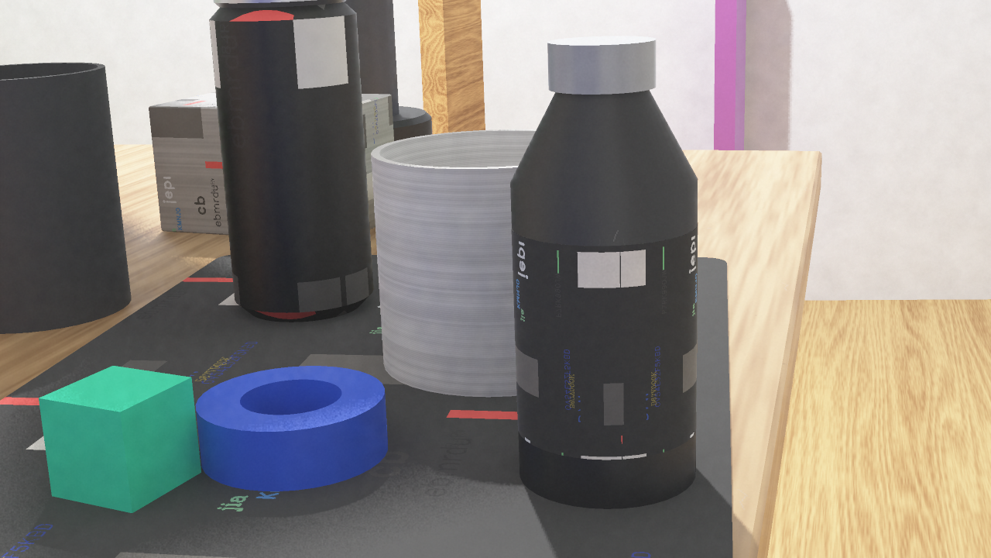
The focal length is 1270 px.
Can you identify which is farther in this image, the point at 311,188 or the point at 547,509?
the point at 311,188

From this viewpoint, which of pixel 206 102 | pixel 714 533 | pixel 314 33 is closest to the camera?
pixel 714 533

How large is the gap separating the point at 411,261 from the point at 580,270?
119mm

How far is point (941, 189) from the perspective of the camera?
3191 mm

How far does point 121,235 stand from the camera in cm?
58.4

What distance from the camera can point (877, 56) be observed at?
3.123 meters

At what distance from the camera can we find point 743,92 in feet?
10.227

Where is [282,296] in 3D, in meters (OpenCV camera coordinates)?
(-0.090, 0.007, 0.539)

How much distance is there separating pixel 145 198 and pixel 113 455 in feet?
1.633

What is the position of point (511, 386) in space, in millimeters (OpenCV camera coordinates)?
(6, 38, 450)

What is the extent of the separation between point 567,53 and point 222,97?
0.231 metres

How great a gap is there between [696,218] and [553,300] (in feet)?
0.155

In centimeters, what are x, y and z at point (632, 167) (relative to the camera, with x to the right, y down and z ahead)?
(3.6, -3.0, 33.9)

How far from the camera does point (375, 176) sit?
1.512 feet

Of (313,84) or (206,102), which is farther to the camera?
(206,102)

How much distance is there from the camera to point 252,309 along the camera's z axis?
54.7 cm

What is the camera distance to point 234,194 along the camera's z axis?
0.538 m

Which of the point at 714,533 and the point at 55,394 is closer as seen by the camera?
the point at 714,533

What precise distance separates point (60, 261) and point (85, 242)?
14mm

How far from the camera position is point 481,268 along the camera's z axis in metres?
0.439

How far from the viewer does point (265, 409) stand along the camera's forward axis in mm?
416

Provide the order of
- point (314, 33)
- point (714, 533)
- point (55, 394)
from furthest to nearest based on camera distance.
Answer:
1. point (314, 33)
2. point (55, 394)
3. point (714, 533)

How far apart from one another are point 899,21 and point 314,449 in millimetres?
2986
